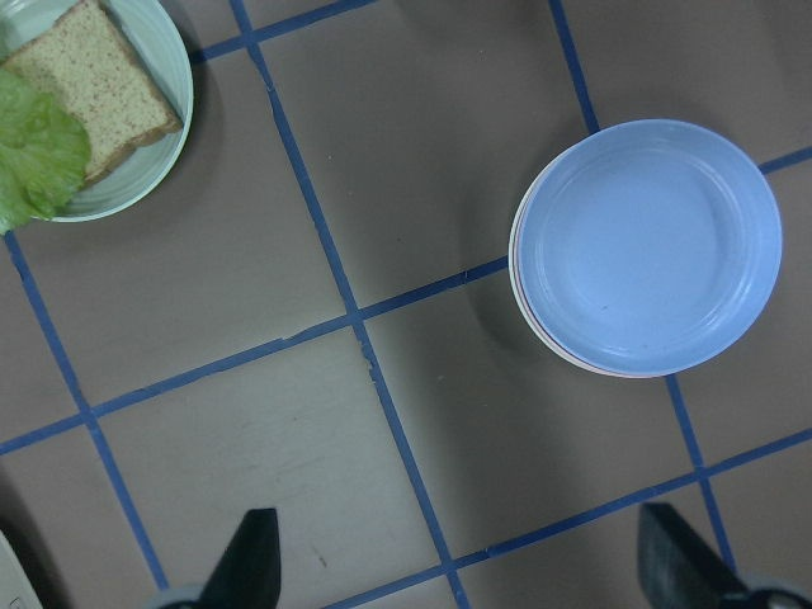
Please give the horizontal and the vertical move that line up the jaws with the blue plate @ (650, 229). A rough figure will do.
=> right 7 inches and up 3 inches
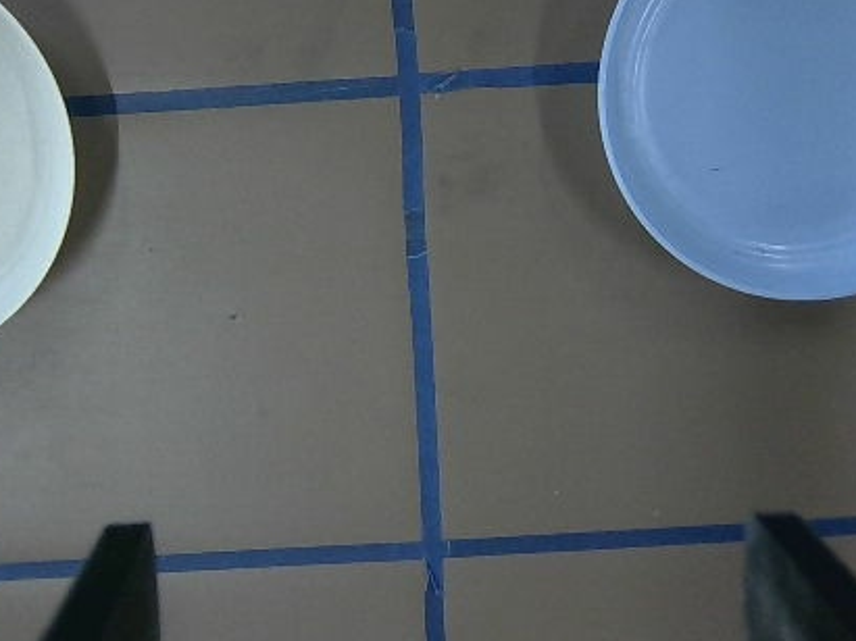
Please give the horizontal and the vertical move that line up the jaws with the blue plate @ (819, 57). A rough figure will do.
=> right 8 inches and up 4 inches
